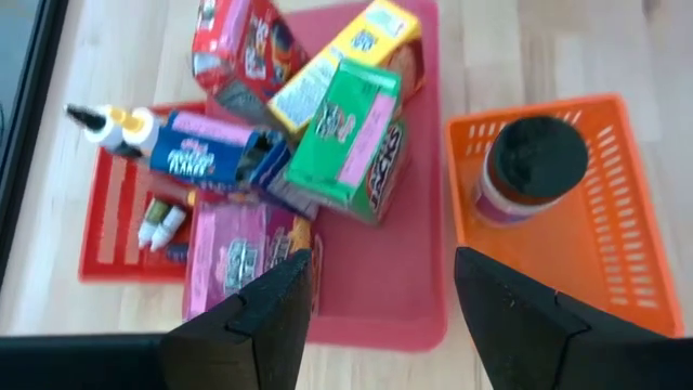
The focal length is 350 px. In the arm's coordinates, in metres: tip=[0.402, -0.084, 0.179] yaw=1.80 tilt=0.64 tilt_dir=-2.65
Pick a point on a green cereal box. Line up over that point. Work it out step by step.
Green cereal box: at (350, 157)
Spot straight below the gripper: (406, 279)
Error right in the picture ≈ -0.022 m
Error up in the picture ≈ 0.060 m
Picture right, in the arm's axes = (cos(yaw), sin(yaw)) = (cos(1.80), sin(1.80)) = (-0.227, 0.974)
Picture up, in the arm's axes = (-sin(yaw), cos(yaw)) = (-0.974, -0.227)
Move = error right × picture right + error up × picture up = -0.022 × (-0.227, 0.974) + 0.060 × (-0.974, -0.227) = (-0.053, -0.035) m
Goal = tip + move = (0.402, -0.084) + (-0.053, -0.035) = (0.349, -0.119) m
Length of the move = √((-0.053)² + (-0.035)²) = 0.064 m
Lined up to begin with (within 0.02 m)? 0.064 ≥ 0.02, so no
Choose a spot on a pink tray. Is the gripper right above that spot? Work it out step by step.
Pink tray: at (383, 286)
Spot straight below the gripper: (406, 279)
Error right in the picture ≈ -0.018 m
Error up in the picture ≈ -0.005 m
Picture right, in the arm's axes = (cos(yaw), sin(yaw)) = (cos(1.80), sin(1.80)) = (-0.227, 0.974)
Picture up, in the arm's axes = (-sin(yaw), cos(yaw)) = (-0.974, -0.227)
Move = error right × picture right + error up × picture up = -0.018 × (-0.227, 0.974) + (-0.005) × (-0.974, -0.227) = (0.009, -0.016) m
Goal = tip + move = (0.402, -0.084) + (0.009, -0.016) = (0.411, -0.100) m
Length of the move = √(0.009² + (-0.016)²) = 0.018 m
Lined up (within 0.02 m)? 0.018 < 0.02, so yes
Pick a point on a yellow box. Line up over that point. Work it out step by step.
Yellow box: at (379, 41)
Spot straight below the gripper: (406, 279)
Error right in the picture ≈ -0.008 m
Error up in the picture ≈ 0.160 m
Picture right, in the arm's axes = (cos(yaw), sin(yaw)) = (cos(1.80), sin(1.80)) = (-0.227, 0.974)
Picture up, in the arm's axes = (-sin(yaw), cos(yaw)) = (-0.974, -0.227)
Move = error right × picture right + error up × picture up = -0.008 × (-0.227, 0.974) + 0.160 × (-0.974, -0.227) = (-0.154, -0.044) m
Goal = tip + move = (0.402, -0.084) + (-0.154, -0.044) = (0.248, -0.128) m
Length of the move = √((-0.154)² + (-0.044)²) = 0.160 m
Lined up to begin with (within 0.02 m)? 0.160 ≥ 0.02, so no
